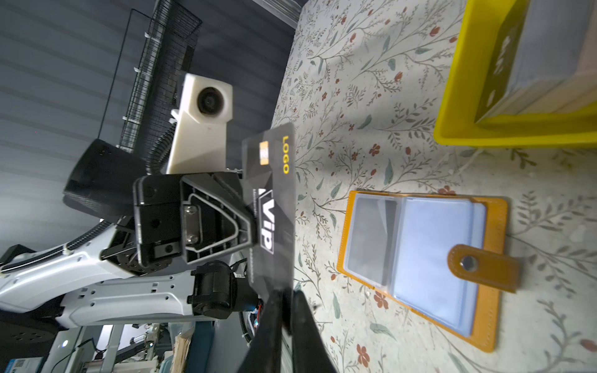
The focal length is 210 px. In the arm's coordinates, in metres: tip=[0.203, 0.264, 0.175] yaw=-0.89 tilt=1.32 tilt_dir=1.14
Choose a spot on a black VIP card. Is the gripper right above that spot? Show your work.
Black VIP card: pixel (268, 150)
Where the gripper would land: (460, 311)
Offset right in the picture ≈ 0.023 m (measured parallel to the ground, though from here the point appears left of the landing spot)
Offset up in the picture ≈ 0.057 m
Picture right, in the arm's axes = (cos(yaw), sin(yaw)) = (cos(-0.89), sin(-0.89)) = (0.629, -0.777)
Picture up, in the arm's axes = (-sin(yaw), cos(yaw)) = (0.777, 0.629)
Move = offset right × picture right + offset up × picture up = 0.023 × (0.629, -0.777) + 0.057 × (0.777, 0.629) = (0.059, 0.018) m
New position = tip + move = (0.203, 0.264) + (0.059, 0.018) = (0.262, 0.282) m
Length of the move = √(0.059² + 0.018²) = 0.062 m
Lined up (within 0.02 m)? 0.062 ≥ 0.02, so no
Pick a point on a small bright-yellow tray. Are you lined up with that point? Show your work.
Small bright-yellow tray: pixel (531, 130)
Where the gripper would land: (460, 311)
Offset right in the picture ≈ 0.091 m
Offset up in the picture ≈ 0.105 m
Picture right, in the arm's axes = (cos(yaw), sin(yaw)) = (cos(-0.89), sin(-0.89)) = (0.629, -0.777)
Picture up, in the arm's axes = (-sin(yaw), cos(yaw)) = (0.777, 0.629)
Move = offset right × picture right + offset up × picture up = 0.091 × (0.629, -0.777) + 0.105 × (0.777, 0.629) = (0.139, -0.005) m
New position = tip + move = (0.203, 0.264) + (0.139, -0.005) = (0.342, 0.259) m
Length of the move = √(0.139² + (-0.005)²) = 0.139 m
Lined up (within 0.02 m)? 0.139 ≥ 0.02, so no
